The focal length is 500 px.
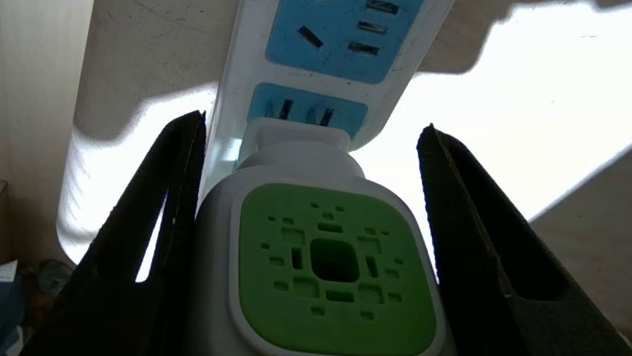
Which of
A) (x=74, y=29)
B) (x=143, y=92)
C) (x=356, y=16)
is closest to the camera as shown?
(x=356, y=16)

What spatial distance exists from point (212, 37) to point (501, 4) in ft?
0.319

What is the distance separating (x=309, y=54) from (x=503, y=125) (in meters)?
0.105

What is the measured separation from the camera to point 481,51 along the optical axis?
178 mm

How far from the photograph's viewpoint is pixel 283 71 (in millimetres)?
138

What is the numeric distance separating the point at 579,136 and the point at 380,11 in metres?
0.125

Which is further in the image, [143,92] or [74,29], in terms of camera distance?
[74,29]

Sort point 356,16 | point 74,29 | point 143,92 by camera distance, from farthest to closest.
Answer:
point 74,29 → point 143,92 → point 356,16

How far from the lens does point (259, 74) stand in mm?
139

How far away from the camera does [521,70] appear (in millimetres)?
185

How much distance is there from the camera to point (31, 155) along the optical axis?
128.2 cm

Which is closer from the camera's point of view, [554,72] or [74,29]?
[554,72]

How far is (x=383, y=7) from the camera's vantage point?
0.418ft

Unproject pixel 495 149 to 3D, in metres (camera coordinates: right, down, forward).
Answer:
(0.075, -0.012, 0.215)

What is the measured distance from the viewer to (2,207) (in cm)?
138.5

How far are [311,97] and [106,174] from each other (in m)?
0.125

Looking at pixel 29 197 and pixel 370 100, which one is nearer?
pixel 370 100

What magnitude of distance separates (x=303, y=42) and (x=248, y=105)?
26mm

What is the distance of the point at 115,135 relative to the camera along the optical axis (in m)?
0.204

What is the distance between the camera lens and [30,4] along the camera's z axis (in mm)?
978

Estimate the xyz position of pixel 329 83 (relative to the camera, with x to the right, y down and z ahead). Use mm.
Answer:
(3, -27, 141)

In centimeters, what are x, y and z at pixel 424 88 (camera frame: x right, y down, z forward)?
(4.0, -3.4, 18.9)

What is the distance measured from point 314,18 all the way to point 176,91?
0.078m
